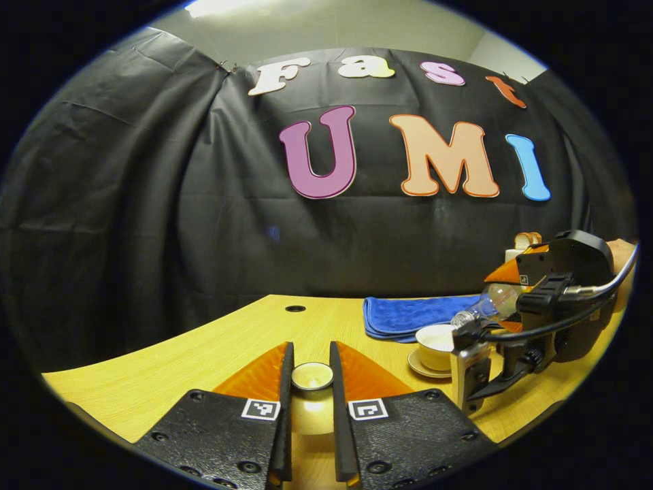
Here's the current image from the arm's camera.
the open teacup located at (437, 337) depth estimate: 228 millimeters
nearer the camera, the spot at (291, 126) or the folded blue cloth located at (411, 316): The folded blue cloth located at (411, 316)
camera distance difference the spot at (266, 340) vs the wooden table located at (204, 354): 81 millimeters
the spot at (190, 278)-to-spot at (289, 90) depth gap: 106 millimeters
range to the spot at (486, 277): 541 millimeters
the wooden table located at (204, 354) to the spot at (266, 340) straight line: 113 millimeters
the spot at (279, 128) depth value: 679 millimeters
Euclidean the open teacup located at (437, 337)–the folded blue cloth located at (411, 316): 163 millimeters
